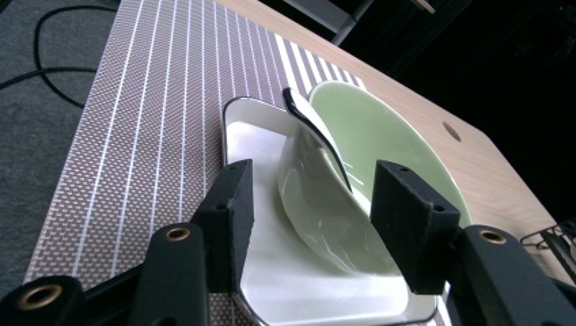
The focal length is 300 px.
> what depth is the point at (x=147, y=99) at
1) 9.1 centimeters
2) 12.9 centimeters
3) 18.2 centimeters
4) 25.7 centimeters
3
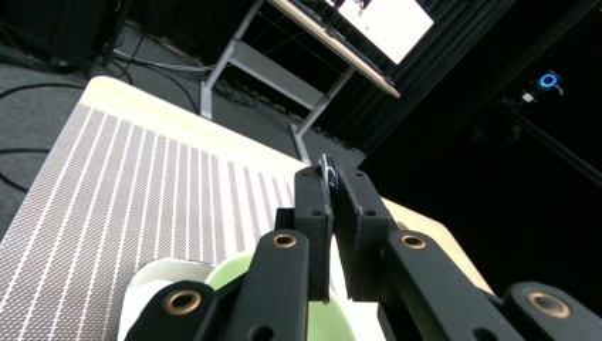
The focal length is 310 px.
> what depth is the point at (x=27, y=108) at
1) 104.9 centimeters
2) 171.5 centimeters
1
